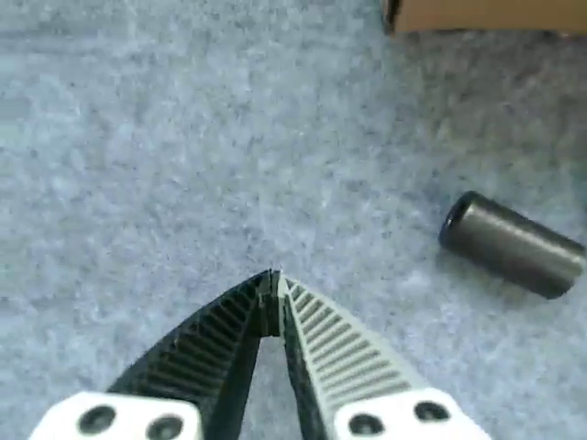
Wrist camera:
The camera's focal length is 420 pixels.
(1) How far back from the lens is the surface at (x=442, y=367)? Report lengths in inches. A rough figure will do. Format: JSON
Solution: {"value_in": 5}
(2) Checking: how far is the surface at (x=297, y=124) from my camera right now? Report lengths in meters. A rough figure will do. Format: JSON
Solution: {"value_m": 0.12}
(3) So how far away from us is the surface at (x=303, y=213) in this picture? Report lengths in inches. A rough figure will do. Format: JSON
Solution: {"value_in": 5}
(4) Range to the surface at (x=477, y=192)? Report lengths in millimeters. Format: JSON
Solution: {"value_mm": 111}
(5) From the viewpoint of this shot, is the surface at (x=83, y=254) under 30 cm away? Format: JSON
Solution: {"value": true}
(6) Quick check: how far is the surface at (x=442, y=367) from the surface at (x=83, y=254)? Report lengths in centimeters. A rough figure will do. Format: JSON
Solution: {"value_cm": 11}
